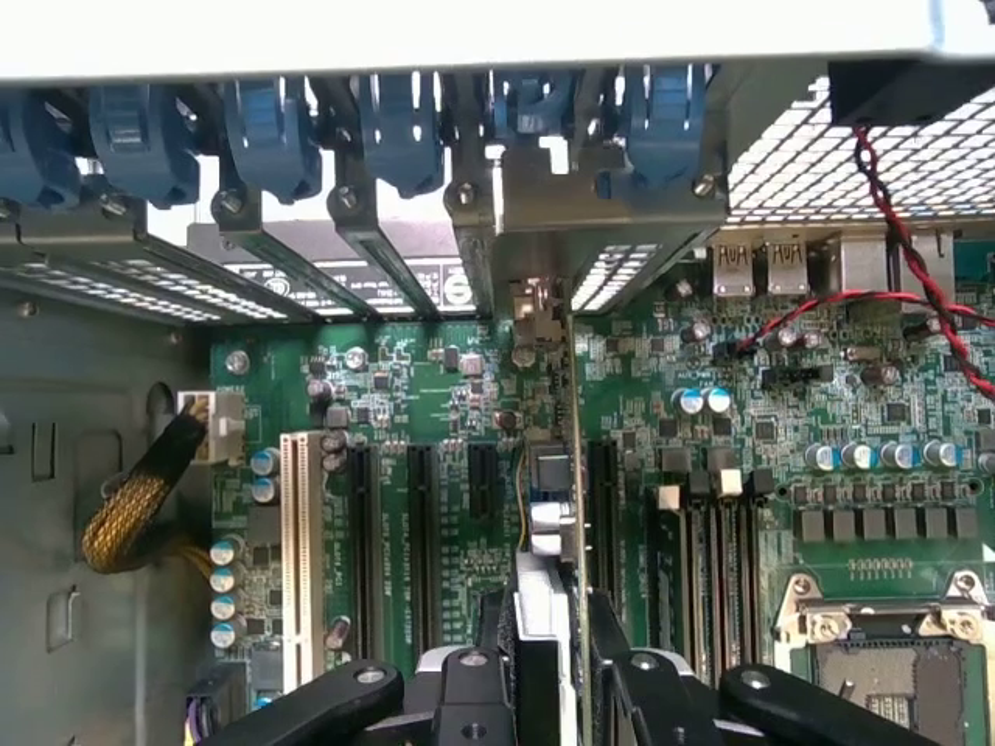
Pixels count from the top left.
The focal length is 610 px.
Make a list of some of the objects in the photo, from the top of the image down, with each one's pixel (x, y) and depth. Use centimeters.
- blue plastic latch: [527, 104], 9.5 cm
- blue plastic latch: [663, 117], 9.0 cm
- blue plastic latch: [269, 126], 9.0 cm
- blue plastic latch: [142, 140], 9.1 cm
- blue plastic latch: [403, 148], 9.2 cm
- blue plastic latch: [38, 163], 9.4 cm
- green motherboard: [840, 462], 21.0 cm

